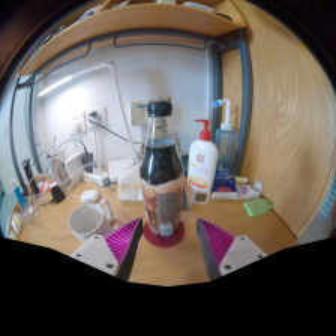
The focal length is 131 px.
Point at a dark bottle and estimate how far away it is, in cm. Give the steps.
Position in the image: (161, 168)
Edges: (140, 168), (182, 168)
Size in pixels = 182 - 140 = 42 px
Physical size: about 5.4 cm
Distance from the camera = focal length * physical size / size in pixels = 131 * 5.4 / 42 = 16.8 cm
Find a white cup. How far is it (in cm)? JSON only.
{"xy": [89, 219], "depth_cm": 23.3}
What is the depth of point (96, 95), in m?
0.379
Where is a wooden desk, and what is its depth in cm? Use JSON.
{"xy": [168, 263], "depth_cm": 19.0}
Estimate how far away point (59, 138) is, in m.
0.404
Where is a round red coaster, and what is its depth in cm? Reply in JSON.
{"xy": [164, 240], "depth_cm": 23.2}
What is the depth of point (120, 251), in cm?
7.7
